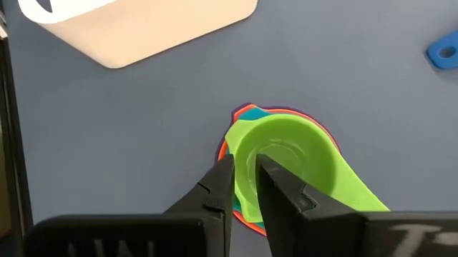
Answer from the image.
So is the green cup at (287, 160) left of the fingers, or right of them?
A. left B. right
B

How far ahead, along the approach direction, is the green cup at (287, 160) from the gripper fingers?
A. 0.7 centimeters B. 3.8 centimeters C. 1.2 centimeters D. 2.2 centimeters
B

